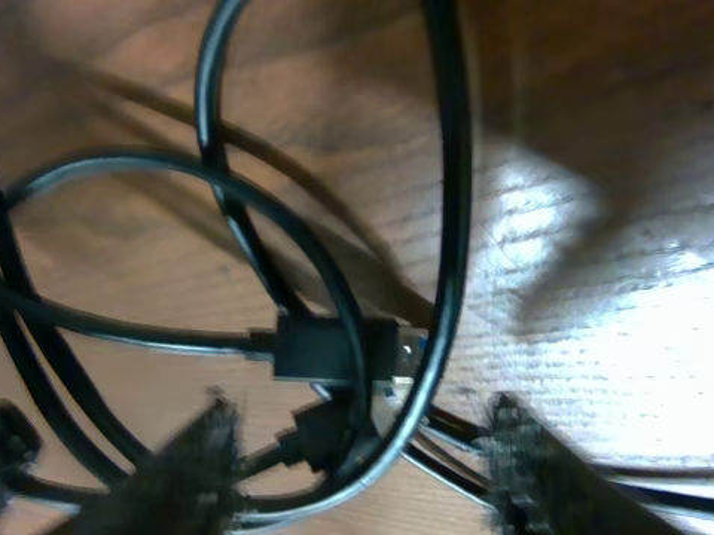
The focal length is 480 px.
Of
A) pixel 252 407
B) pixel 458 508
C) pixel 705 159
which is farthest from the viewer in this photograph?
pixel 252 407

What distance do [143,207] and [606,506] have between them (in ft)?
0.423

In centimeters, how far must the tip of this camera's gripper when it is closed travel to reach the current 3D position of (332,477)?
3.7

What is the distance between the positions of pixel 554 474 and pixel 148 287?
135 mm

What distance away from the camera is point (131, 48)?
0.107m

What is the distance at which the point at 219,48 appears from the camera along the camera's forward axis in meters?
0.097

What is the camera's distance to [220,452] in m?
0.092

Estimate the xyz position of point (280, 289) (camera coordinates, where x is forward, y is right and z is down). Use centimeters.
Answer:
(12.7, -2.0, 0.6)

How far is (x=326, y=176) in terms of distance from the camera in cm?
10.4

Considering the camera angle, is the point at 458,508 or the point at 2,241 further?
the point at 458,508

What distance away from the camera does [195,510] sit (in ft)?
0.266

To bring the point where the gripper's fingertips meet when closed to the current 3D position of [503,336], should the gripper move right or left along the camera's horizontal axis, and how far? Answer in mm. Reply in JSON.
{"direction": "right", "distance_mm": 34}

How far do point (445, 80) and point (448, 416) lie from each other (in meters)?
0.089

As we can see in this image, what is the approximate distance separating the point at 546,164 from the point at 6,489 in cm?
12.1

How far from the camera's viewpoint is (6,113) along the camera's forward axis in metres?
0.140

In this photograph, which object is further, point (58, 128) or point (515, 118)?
point (58, 128)

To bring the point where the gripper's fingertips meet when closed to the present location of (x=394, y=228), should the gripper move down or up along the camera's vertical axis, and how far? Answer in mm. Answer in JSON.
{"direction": "up", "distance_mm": 43}

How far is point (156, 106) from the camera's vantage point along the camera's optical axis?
4.47 inches

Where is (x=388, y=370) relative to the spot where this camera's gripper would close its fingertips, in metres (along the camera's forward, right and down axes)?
(0.022, 0.008, -0.010)

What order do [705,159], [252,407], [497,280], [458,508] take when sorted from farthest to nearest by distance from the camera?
1. [252,407]
2. [458,508]
3. [497,280]
4. [705,159]

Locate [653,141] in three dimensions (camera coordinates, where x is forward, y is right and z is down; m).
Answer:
(0.075, 0.046, -0.020)

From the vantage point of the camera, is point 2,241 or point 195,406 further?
point 195,406

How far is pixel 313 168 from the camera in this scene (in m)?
0.105

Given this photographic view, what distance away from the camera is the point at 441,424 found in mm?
134

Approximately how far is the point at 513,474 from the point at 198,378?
0.134 m

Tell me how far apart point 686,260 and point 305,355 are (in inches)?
3.17

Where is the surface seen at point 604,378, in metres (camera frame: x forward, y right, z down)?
(0.104, 0.053, 0.024)
